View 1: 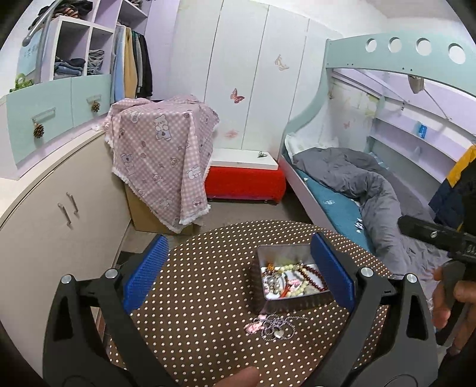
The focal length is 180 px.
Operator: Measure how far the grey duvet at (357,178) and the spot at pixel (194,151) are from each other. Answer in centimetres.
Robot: 103.7 centimeters
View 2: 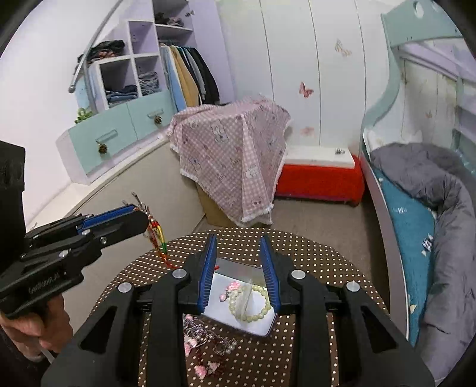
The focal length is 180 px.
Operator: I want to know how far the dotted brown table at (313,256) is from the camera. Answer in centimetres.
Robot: 30.0 centimeters
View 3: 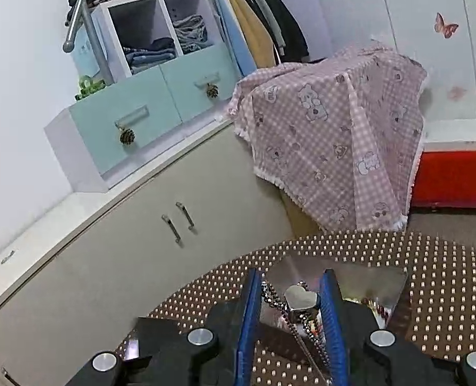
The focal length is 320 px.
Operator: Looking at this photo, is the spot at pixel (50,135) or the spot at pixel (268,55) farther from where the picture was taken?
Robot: the spot at pixel (268,55)
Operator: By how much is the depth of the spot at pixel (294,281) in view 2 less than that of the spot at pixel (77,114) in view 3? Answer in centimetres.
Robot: 77.4 centimeters
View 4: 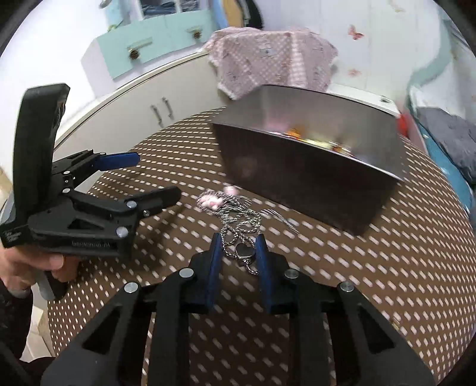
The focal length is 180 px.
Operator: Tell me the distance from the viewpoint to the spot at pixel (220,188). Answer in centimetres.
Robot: 17.6 centimeters
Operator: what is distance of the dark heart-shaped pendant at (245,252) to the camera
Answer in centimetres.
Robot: 12.3 centimeters
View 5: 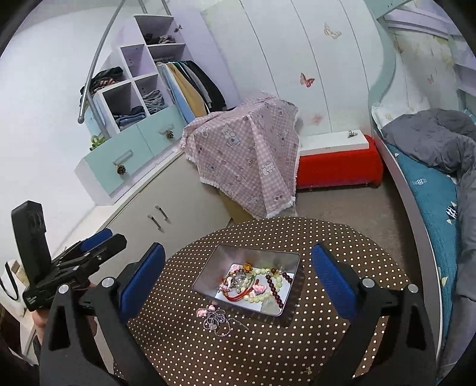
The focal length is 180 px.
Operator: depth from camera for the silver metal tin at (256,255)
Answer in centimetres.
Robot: 27.3 centimeters
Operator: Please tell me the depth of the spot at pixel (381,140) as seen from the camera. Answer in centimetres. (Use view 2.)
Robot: 106.3 centimeters
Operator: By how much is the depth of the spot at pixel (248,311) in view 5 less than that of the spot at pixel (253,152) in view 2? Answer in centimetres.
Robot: 70.4 centimeters
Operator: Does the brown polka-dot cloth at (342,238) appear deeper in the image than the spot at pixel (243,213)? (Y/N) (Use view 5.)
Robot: N
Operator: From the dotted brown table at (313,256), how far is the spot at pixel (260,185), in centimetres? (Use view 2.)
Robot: 67.5 centimeters
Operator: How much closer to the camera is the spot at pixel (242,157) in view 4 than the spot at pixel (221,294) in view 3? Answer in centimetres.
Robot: 29.2 centimeters
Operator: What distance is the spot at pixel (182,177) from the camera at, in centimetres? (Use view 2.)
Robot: 114.9 centimeters
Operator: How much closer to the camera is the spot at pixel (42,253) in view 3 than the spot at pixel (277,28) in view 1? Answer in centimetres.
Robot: 42.4 centimeters
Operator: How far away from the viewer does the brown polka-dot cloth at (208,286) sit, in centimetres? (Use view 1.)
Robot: 25.8 centimeters
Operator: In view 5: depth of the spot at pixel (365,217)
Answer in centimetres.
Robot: 103.3 centimeters
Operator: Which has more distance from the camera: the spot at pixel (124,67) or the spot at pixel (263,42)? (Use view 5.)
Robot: the spot at pixel (263,42)
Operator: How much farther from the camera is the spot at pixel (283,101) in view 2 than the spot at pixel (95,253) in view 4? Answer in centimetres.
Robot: 126.8 centimeters
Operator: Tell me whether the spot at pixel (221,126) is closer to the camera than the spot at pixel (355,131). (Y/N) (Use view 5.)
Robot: Y
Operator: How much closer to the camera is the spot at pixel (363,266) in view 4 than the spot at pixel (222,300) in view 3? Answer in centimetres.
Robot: 31.6 centimeters
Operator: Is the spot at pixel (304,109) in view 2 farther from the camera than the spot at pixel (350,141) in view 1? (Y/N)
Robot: N
